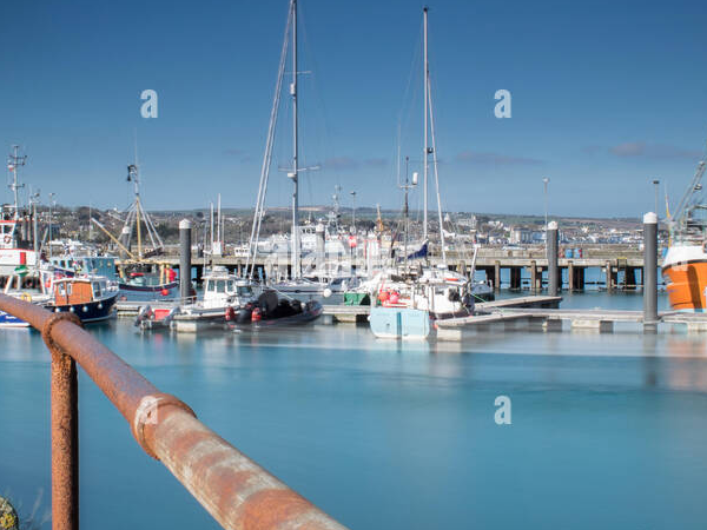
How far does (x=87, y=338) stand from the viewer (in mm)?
2304

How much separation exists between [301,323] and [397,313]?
24.9 feet

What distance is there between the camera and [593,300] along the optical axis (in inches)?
2827

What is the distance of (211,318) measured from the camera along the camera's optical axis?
4369cm

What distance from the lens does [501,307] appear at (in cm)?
4854

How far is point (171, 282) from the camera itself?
221ft

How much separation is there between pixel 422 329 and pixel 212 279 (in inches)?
515

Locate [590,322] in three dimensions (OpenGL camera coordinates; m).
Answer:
(10.00, -2.44, -41.84)

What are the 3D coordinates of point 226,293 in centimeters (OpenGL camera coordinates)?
(-580, -134, -4494)

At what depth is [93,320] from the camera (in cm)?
4646

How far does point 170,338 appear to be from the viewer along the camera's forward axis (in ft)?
138

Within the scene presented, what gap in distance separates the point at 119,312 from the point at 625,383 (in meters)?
32.3

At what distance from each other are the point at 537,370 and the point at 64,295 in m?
22.8

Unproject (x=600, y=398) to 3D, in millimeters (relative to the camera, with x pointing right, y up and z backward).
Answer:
(6241, -3403, -25021)

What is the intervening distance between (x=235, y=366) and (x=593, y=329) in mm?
16323

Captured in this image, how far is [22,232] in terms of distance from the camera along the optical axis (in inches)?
2352

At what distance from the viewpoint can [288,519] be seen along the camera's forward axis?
123 cm
